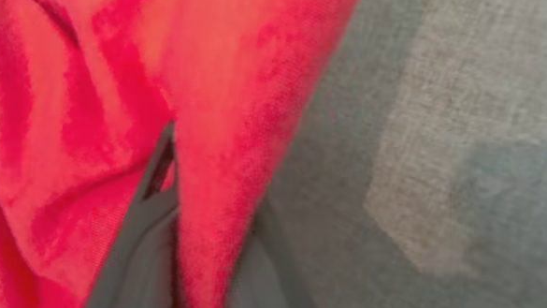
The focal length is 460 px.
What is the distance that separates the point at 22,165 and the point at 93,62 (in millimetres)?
39

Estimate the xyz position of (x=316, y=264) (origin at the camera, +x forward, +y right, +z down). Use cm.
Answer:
(14.0, 1.2, 3.1)

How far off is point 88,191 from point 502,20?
0.12 m

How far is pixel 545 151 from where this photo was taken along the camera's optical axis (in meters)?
0.12

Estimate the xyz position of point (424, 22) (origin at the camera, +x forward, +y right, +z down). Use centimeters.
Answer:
(12.7, 4.0, -3.5)

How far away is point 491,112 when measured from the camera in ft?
0.40

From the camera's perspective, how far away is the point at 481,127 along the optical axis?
0.12 metres

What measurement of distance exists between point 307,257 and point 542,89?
0.07 meters

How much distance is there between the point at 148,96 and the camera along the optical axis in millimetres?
124

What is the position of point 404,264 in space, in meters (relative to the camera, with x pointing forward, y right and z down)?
(0.132, 0.033, 0.028)

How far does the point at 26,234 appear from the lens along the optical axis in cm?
12.6

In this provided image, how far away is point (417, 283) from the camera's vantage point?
0.13 metres

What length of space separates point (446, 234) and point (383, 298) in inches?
0.93

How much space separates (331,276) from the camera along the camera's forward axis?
139mm

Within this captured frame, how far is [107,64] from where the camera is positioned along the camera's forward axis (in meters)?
0.12

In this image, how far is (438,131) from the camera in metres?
0.13
